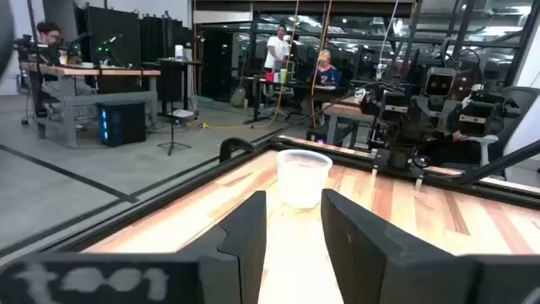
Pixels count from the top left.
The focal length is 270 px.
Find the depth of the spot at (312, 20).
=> 4344 mm.
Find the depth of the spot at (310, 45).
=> 4405 mm.
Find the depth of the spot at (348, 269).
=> 80 mm.
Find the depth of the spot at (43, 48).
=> 2649 mm.
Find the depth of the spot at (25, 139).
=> 3031 mm.
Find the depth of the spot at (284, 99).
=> 4275 mm.
